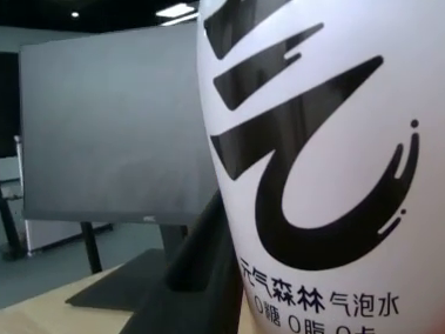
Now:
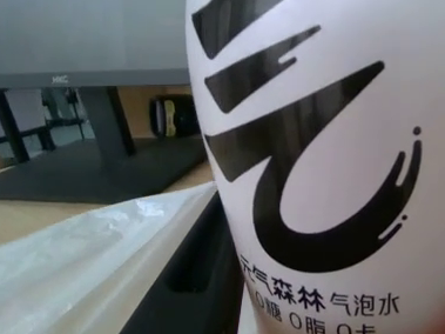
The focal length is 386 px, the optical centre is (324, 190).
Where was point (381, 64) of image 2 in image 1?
moved
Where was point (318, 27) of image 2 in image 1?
moved
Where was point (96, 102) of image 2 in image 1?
[172, 231]
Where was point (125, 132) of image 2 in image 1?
hidden
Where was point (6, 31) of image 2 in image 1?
[116, 183]
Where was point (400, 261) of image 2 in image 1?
moved
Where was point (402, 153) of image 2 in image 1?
moved
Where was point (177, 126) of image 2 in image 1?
hidden
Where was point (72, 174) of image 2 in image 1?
[150, 287]
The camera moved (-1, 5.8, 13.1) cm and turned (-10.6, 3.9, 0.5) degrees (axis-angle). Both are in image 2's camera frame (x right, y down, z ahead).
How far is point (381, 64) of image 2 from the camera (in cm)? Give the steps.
In image 1: it moved, so can't triangulate
Estimated depth: about 5.7 cm
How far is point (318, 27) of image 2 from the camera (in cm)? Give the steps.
In image 1: it moved, so can't triangulate
Estimated depth: about 5.6 cm
